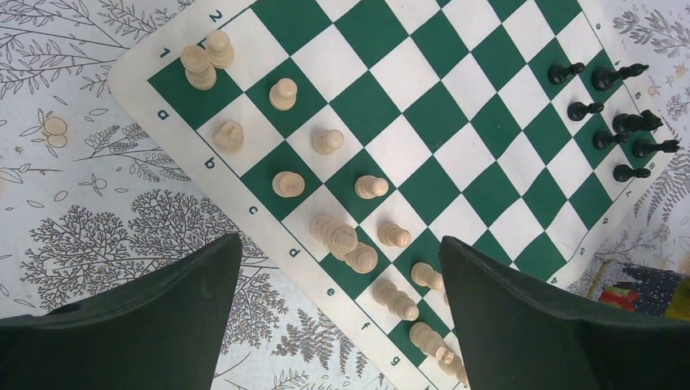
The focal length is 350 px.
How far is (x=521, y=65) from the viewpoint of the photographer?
270mm

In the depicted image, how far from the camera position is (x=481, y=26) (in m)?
0.257

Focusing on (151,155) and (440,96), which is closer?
(151,155)

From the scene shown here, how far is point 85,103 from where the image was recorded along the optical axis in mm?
188

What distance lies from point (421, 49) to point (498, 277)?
19.4cm

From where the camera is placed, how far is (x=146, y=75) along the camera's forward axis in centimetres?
19.6

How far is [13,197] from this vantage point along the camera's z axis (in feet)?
0.595

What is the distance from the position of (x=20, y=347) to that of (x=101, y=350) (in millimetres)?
17

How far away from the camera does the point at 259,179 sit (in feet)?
0.710

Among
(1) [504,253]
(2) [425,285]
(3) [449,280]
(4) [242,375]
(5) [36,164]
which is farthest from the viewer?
(1) [504,253]

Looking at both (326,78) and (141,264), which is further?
(326,78)

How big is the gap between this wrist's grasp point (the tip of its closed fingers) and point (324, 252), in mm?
84

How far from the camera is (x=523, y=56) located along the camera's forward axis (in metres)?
0.270

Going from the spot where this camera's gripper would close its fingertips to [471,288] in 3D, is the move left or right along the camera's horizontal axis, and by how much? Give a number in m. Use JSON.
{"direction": "right", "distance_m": 0.043}

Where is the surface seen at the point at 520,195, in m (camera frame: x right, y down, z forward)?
(0.137, -0.003, 0.275)

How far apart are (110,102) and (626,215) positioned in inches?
16.12

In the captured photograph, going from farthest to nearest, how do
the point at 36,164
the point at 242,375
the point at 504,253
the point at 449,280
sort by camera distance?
1. the point at 504,253
2. the point at 242,375
3. the point at 36,164
4. the point at 449,280

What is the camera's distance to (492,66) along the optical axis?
26.2cm

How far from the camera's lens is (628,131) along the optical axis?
0.295 m

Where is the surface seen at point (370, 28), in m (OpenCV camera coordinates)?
(0.016, -0.114, 0.232)

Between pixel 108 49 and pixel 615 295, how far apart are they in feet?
1.317

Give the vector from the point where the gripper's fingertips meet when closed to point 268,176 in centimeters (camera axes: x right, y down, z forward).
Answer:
(-4.7, -3.3, 6.9)

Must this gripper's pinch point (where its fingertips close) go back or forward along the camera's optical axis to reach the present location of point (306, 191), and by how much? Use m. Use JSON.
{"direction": "forward", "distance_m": 0.076}

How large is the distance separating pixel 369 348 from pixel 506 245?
0.132 meters

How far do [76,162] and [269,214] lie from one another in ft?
0.356

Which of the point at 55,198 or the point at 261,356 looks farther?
the point at 261,356

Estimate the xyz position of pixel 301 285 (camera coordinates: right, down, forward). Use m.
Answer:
(-0.030, 0.056, 0.228)
